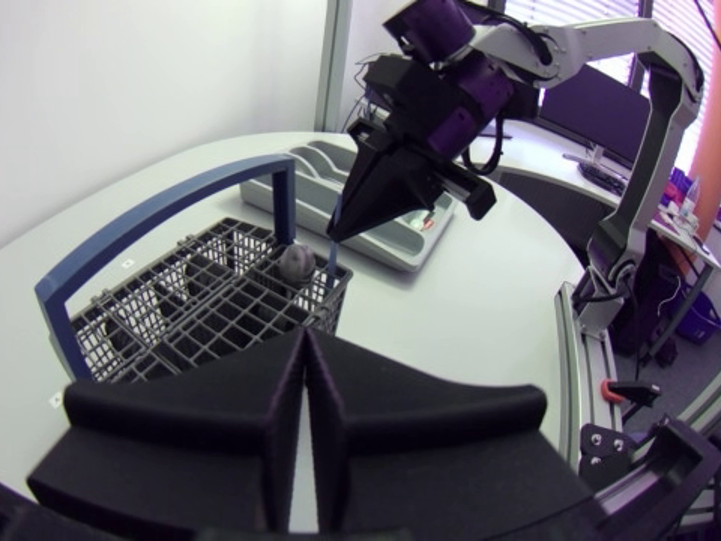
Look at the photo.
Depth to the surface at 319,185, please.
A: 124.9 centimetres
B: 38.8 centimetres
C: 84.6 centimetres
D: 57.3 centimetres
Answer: D
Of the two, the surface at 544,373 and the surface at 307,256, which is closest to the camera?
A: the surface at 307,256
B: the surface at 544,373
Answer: A
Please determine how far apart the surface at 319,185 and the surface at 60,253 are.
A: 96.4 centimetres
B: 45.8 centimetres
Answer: B
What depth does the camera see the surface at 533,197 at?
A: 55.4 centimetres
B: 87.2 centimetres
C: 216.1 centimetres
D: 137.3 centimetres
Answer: C
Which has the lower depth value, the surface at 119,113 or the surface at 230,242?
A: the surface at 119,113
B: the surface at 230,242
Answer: B
